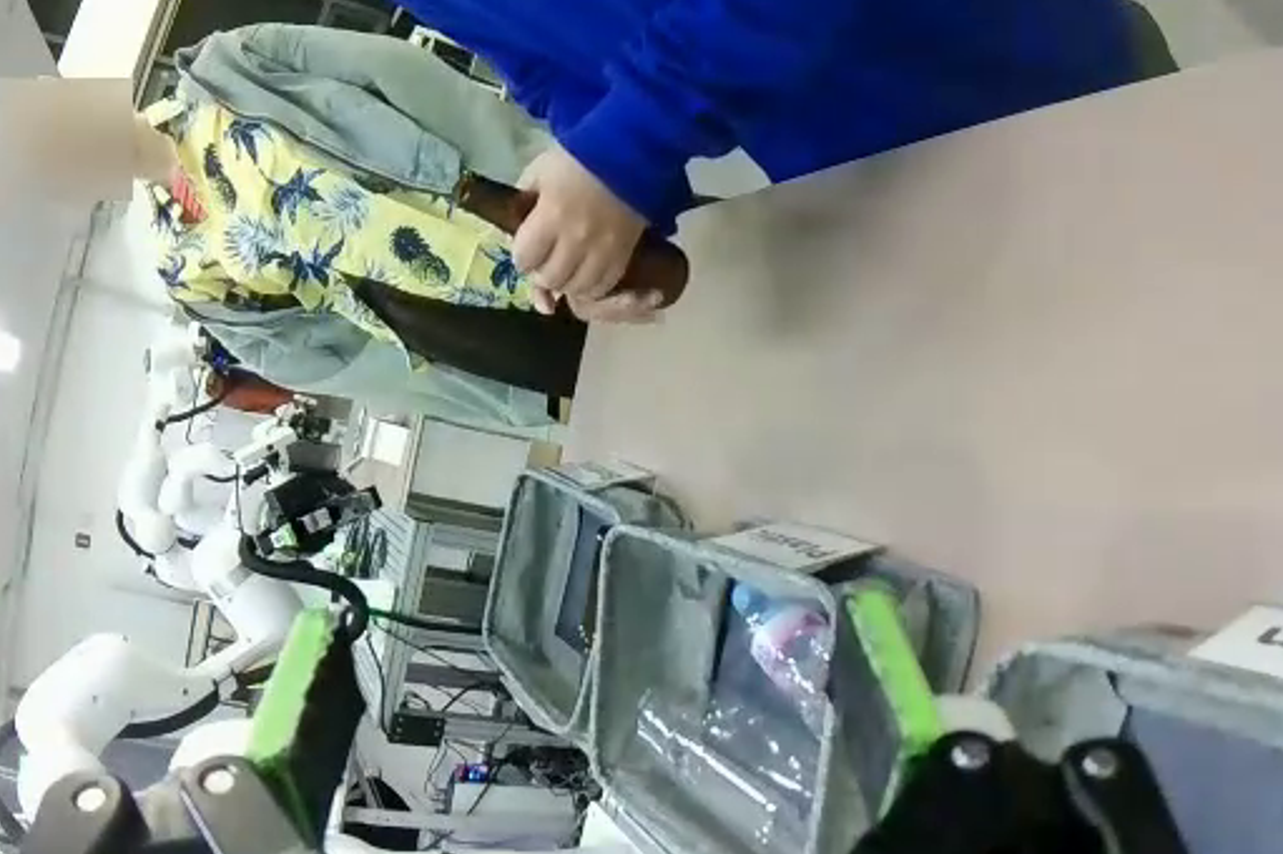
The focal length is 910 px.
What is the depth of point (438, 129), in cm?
111.1
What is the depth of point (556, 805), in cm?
242.5
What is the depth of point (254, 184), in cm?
111.9
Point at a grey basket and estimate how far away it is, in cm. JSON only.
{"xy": [533, 646], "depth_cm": 103.8}
